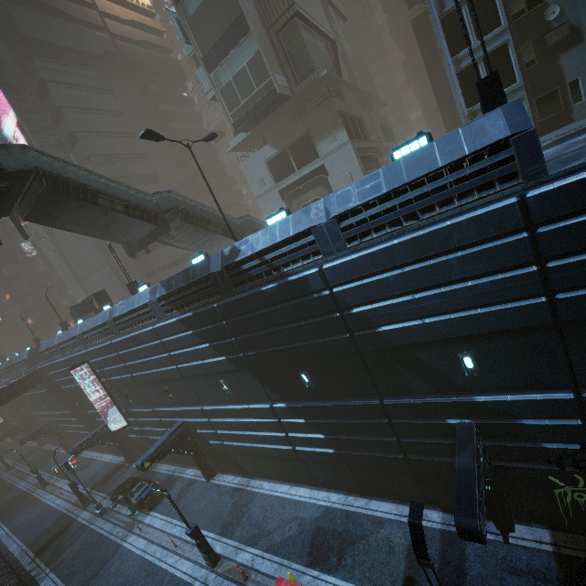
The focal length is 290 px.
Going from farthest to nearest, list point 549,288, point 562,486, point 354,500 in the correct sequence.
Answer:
point 354,500, point 562,486, point 549,288

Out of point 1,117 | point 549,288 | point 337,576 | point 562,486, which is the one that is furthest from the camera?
point 1,117

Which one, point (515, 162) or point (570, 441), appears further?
point (570, 441)

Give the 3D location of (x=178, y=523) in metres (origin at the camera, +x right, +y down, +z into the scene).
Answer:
(-7.36, 14.75, 18.77)

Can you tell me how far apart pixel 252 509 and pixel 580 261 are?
19.3 meters

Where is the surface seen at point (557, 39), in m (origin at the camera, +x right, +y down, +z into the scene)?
(14.23, -13.64, 15.79)

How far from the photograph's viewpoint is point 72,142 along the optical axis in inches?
1439

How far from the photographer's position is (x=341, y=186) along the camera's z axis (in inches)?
1115

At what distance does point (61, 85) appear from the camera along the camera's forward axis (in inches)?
1410

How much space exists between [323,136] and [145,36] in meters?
42.7

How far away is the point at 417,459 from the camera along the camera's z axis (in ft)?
39.7

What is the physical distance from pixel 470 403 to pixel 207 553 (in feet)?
48.5

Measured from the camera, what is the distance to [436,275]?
29.0 ft

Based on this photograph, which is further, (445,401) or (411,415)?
(411,415)

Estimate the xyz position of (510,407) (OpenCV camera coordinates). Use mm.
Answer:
(6993, 3695, 9422)

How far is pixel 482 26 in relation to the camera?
16.2 m

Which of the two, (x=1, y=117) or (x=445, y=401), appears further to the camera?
(x=1, y=117)

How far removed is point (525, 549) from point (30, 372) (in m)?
44.8

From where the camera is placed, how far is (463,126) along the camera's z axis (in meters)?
7.99

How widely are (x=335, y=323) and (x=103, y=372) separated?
21.8 m

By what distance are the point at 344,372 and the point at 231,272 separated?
667 cm

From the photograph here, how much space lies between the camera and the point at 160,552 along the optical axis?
56.6 ft

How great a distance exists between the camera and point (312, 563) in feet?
42.9
